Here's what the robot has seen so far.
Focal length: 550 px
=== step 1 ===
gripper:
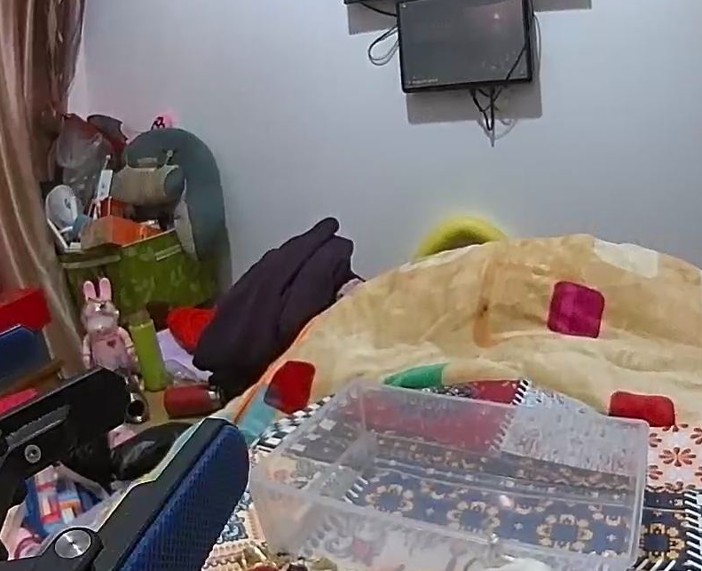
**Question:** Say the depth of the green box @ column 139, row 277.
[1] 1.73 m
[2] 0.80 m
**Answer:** 1

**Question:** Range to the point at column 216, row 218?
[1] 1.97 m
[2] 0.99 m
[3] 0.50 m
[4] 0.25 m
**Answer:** 1

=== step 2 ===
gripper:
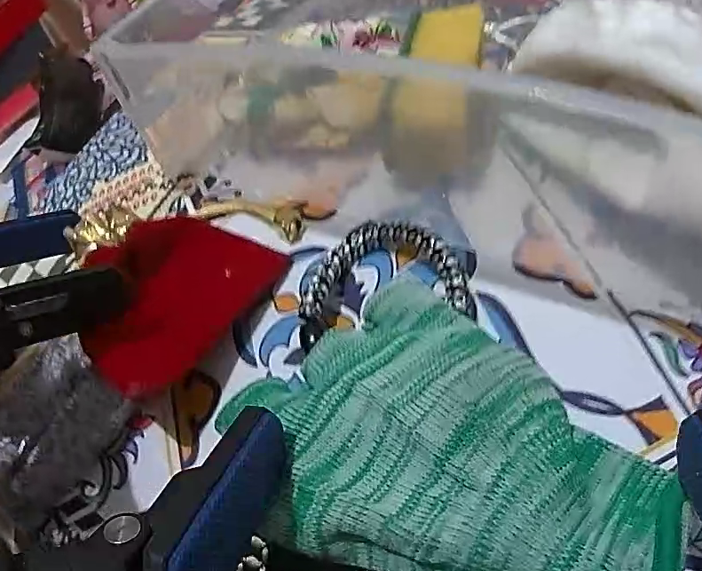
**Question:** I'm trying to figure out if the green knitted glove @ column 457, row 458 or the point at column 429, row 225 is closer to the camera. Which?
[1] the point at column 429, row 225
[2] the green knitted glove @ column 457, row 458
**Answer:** 2

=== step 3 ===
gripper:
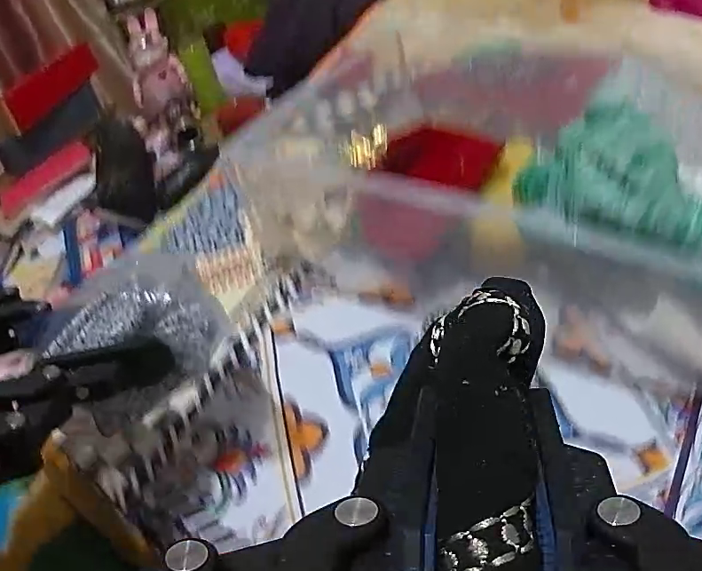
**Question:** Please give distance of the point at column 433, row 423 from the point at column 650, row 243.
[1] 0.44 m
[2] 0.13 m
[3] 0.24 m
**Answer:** 2

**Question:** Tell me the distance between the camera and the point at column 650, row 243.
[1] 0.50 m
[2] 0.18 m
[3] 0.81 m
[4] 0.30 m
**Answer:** 2

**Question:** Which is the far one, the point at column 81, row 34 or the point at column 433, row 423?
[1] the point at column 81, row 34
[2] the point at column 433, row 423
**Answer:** 1

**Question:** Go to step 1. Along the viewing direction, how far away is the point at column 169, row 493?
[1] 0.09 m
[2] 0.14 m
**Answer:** 1

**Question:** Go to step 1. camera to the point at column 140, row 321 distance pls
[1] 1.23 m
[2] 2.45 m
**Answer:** 1

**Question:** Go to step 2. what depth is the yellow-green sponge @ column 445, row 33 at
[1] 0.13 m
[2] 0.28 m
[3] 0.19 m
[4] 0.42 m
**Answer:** 3

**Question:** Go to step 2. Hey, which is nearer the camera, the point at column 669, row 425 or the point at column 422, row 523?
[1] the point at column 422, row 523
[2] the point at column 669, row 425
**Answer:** 1

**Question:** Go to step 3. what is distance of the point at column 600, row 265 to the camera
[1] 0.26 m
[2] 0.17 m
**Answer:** 2

